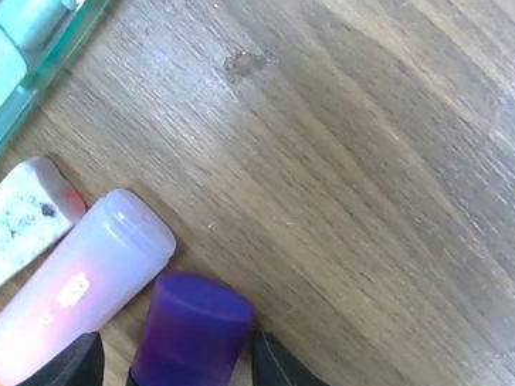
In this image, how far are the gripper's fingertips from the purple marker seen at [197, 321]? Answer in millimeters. 16
